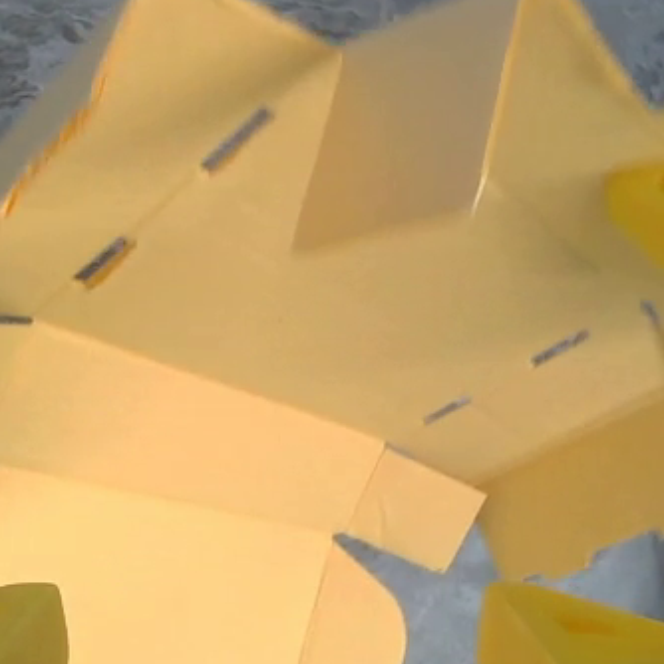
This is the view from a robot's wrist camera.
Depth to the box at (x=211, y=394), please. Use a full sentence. Along the camera's viewing axis, the box at (x=211, y=394) is 23.5 centimeters out.
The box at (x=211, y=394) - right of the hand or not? No
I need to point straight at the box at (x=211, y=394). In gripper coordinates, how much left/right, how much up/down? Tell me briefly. Shift 1.7 centimeters to the left and 4.6 centimeters down.
